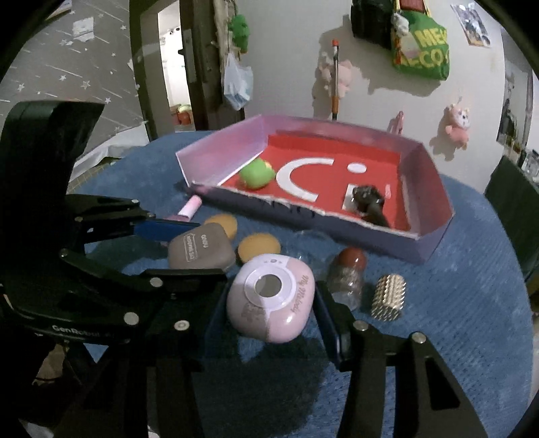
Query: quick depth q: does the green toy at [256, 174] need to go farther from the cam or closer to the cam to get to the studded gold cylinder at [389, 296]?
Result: closer
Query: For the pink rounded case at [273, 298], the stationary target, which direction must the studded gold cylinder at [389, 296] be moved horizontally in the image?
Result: left
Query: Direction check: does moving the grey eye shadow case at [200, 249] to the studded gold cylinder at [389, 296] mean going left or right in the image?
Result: right
